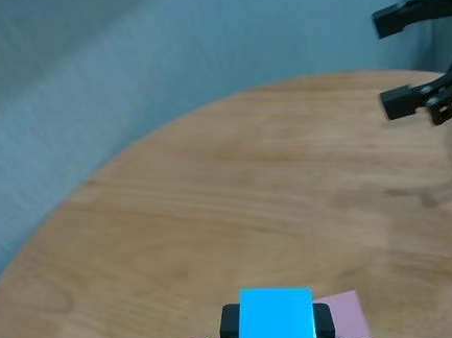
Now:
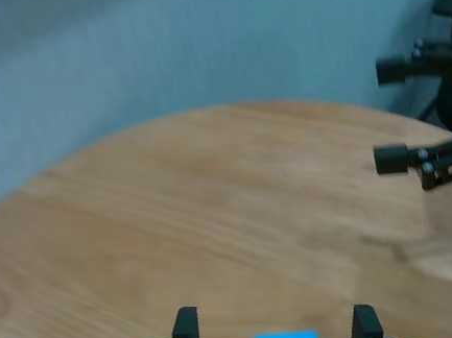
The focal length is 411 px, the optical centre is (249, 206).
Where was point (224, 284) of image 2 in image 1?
[263, 253]
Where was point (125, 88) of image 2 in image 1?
[145, 93]
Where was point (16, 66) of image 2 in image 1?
[45, 87]
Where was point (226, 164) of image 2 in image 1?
[248, 145]
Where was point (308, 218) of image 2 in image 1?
[334, 181]
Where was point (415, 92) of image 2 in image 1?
[436, 49]
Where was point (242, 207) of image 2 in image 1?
[270, 181]
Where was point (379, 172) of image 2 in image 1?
[390, 119]
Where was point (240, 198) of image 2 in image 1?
[267, 174]
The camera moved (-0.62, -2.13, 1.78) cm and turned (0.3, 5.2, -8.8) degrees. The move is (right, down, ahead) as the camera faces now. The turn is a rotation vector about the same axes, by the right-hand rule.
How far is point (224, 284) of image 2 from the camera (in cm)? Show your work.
Match in image 1: (263, 253)
Lens distortion: small
With the camera's turn undone = (263, 253) rotated by (-0.3, -5.2, 8.8) degrees = (218, 254)
Parallax in y = 254 - 284 = -30 px
Pixels from centre = 254 - 206 = 48 px
Depth = (focal length * move down - pixels from centre * move ahead) / parallax = (411 * (-2.13) - 48 * 1.78) / (-30) = (-875.43 - 85.44) / (-30) = -960.87 / (-30) = 32.0 cm
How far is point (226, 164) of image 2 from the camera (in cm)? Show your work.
Match in image 1: (248, 145)
Lens distortion: small
With the camera's turn undone = (248, 145) rotated by (-0.3, -5.2, 8.8) degrees = (220, 145)
Parallax in y = 145 - 164 = -19 px
Pixels from centre = 145 - 206 = -61 px
Depth = (focal length * move down - pixels from centre * move ahead) / parallax = (411 * (-2.13) - (-61) * 1.78) / (-19) = (-875.43 - (-108.58)) / (-19) = -766.85 / (-19) = 40.4 cm
